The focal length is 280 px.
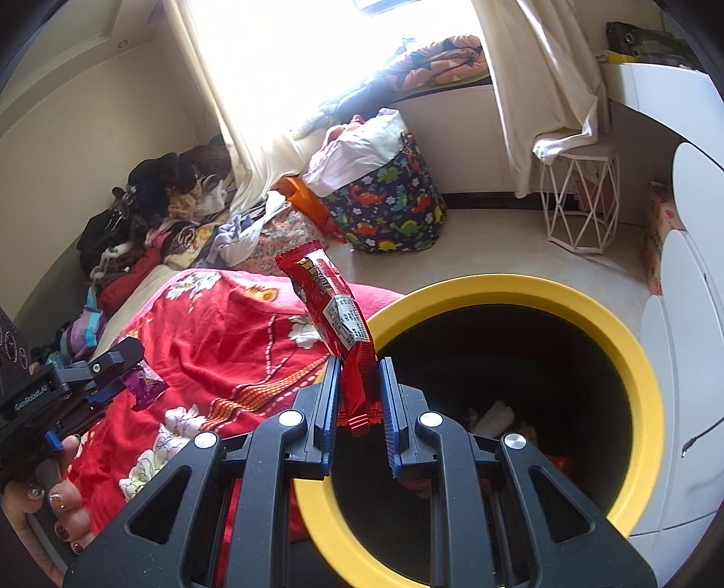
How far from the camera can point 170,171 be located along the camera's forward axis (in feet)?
4.194

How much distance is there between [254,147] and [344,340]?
1.781 m

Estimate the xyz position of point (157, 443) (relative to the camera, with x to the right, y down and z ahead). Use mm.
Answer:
(-252, 182, 239)

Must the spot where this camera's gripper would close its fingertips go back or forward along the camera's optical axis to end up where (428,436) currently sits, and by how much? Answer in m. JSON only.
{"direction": "back", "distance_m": 0.057}

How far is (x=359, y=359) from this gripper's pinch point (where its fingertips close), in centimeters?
1.8

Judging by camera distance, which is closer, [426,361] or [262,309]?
[426,361]

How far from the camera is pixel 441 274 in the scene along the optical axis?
107.8 centimetres

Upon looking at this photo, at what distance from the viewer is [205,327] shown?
390 mm

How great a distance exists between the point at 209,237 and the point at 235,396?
1587 millimetres

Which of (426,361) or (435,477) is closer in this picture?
(435,477)

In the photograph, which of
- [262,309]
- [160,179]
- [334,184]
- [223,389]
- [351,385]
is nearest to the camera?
[351,385]

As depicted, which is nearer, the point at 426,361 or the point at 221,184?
the point at 426,361

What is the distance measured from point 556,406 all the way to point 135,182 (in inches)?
84.77

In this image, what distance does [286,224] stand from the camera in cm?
142.5

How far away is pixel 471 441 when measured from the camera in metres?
0.069

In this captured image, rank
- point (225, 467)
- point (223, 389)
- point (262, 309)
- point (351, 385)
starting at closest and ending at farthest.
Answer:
point (225, 467) < point (351, 385) < point (223, 389) < point (262, 309)

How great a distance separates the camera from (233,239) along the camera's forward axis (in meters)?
1.289

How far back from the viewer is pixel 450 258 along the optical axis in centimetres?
112.6

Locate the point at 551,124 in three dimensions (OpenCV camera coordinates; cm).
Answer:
(72.0, -65.0, 70.1)

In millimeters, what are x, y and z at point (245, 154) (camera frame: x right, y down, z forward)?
(-712, -888, 1461)

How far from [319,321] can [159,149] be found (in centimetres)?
273.5

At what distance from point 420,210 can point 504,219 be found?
42.9 centimetres

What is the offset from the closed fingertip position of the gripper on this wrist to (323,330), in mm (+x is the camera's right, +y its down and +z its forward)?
(-19, -21, 1)

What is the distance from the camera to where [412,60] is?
920 mm

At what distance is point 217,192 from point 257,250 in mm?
606

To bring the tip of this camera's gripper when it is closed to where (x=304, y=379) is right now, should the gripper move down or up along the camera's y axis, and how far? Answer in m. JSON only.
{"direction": "down", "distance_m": 0.045}

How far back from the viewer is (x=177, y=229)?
144.7 centimetres
